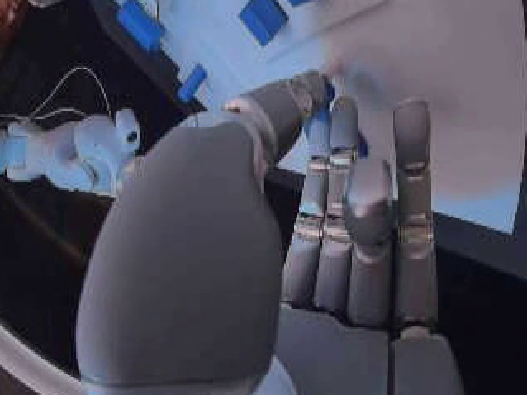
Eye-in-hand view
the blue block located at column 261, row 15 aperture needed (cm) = 1.9
